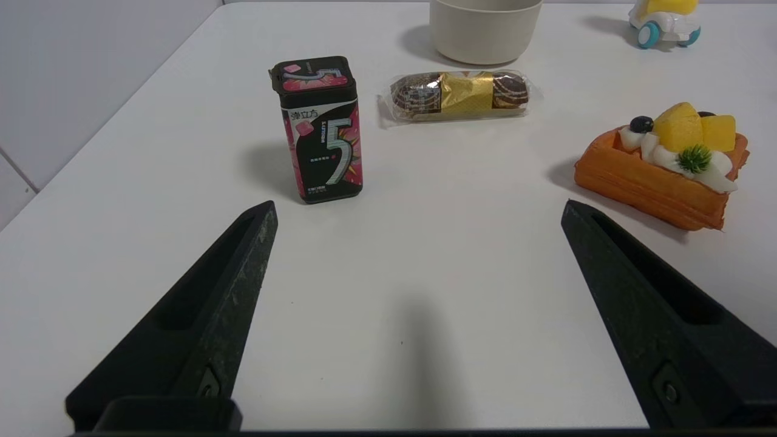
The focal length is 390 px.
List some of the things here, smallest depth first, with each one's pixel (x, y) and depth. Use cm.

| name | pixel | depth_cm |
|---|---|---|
| black gum box | [318, 96] | 20.3 |
| brown packaged snack cake | [681, 169] | 21.8 |
| brown packaged snack cake | [441, 96] | 30.7 |
| white bowl | [473, 31] | 36.9 |
| white toy car | [654, 27] | 41.8 |

